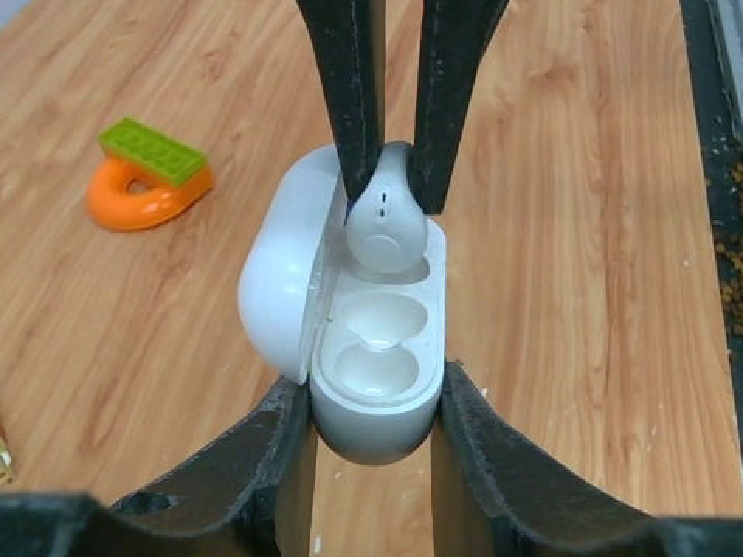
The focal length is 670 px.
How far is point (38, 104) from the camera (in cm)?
62.7
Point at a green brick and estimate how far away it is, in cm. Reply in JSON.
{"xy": [154, 151], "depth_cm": 51.2}
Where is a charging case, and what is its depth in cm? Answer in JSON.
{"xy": [379, 435], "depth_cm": 11.3}
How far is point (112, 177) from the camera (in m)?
0.522
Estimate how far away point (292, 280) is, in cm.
11.0
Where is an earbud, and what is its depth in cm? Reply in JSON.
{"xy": [390, 233], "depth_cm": 12.7}
